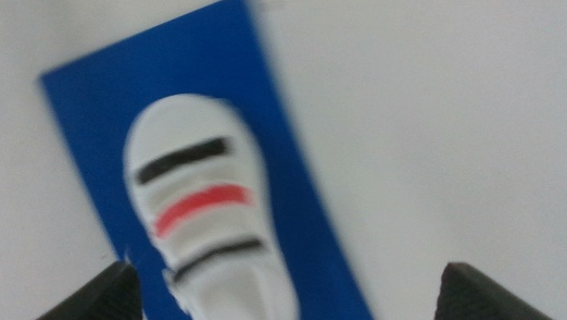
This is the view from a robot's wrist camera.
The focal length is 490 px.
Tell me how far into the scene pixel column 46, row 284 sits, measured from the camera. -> ~23.7 cm
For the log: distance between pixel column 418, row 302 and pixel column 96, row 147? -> ~17.7 cm
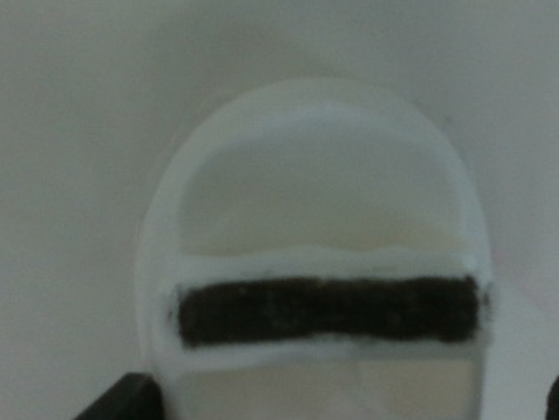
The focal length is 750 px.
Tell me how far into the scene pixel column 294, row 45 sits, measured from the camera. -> ~13.8 cm
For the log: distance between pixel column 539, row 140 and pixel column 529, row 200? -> ~1.2 cm
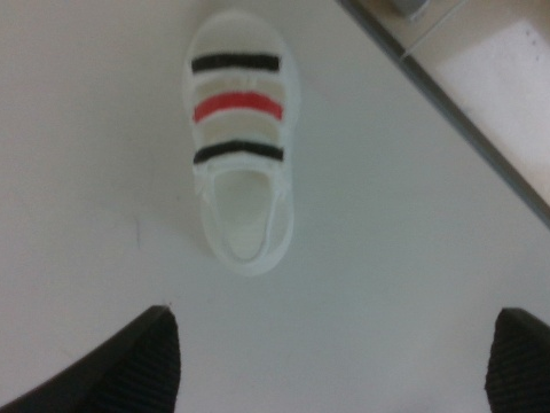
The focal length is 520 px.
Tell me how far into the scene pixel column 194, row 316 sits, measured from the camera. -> ~30.1 cm
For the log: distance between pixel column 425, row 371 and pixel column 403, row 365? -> ~1.3 cm
